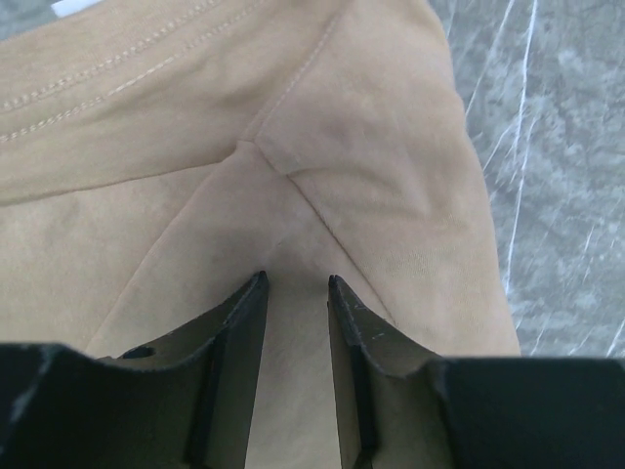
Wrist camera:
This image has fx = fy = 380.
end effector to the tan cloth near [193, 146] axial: 28 mm
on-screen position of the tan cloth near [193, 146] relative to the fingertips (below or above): Above
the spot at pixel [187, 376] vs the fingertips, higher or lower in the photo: Lower
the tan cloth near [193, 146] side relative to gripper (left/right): Left
